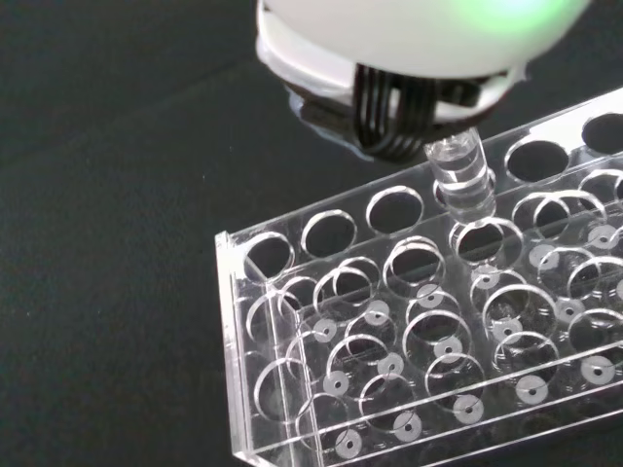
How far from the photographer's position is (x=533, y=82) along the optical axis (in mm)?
303

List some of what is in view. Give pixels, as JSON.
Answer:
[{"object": "clear plastic test tube rack", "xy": [389, 371]}]

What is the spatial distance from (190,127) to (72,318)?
0.443 feet

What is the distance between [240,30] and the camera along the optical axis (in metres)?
0.41

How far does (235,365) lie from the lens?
186mm

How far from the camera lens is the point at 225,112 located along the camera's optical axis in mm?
373

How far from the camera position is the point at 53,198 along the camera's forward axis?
38.5 centimetres

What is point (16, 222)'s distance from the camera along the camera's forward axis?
0.39 meters

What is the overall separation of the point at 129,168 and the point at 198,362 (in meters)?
0.15

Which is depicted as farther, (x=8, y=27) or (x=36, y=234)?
(x=8, y=27)

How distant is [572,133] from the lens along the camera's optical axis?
0.635 feet

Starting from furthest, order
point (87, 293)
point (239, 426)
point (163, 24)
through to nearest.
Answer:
point (163, 24), point (87, 293), point (239, 426)

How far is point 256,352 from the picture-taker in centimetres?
19.6

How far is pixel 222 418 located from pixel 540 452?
0.13 meters

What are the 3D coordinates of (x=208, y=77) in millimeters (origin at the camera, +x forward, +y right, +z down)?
(397, -70, -105)

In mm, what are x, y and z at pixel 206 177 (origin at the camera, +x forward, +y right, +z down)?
(348, -63, -34)

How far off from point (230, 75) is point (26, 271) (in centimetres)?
17.5

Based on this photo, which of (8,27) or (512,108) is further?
(8,27)
